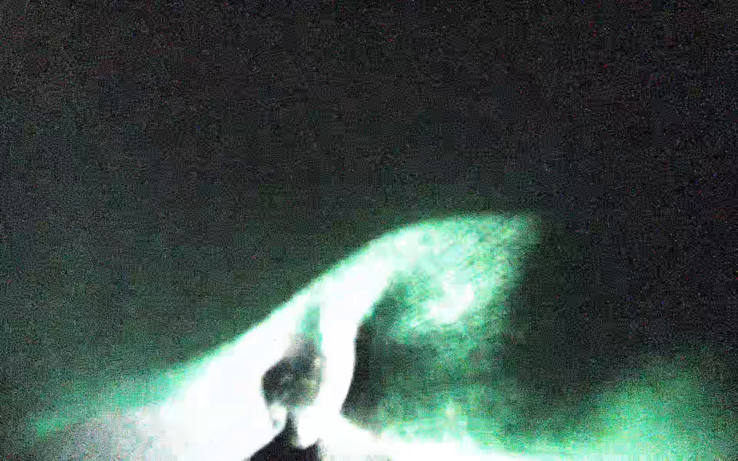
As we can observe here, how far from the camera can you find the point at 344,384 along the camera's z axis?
0.220 feet
